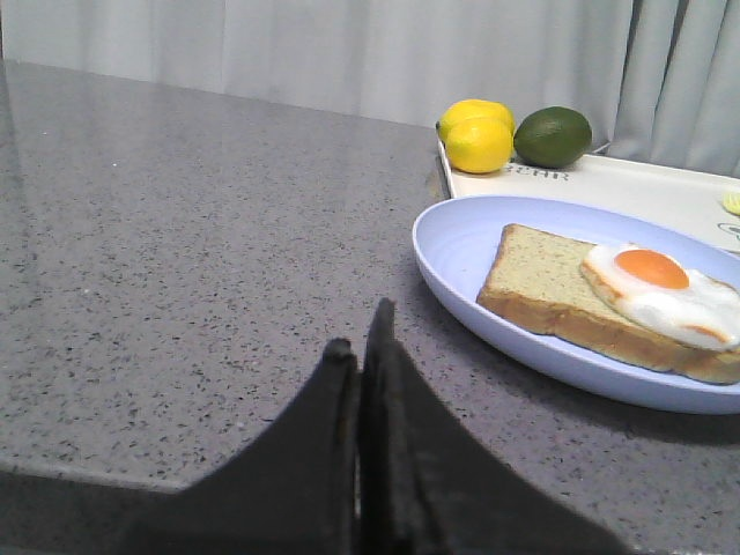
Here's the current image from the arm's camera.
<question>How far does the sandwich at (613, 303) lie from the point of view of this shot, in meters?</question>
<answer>Approximately 0.290 m.</answer>
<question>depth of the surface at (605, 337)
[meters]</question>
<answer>Approximately 0.287 m.</answer>
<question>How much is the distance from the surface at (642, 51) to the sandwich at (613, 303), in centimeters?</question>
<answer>Approximately 55.0 cm.</answer>
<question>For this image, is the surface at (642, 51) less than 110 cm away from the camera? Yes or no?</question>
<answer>Yes.</answer>
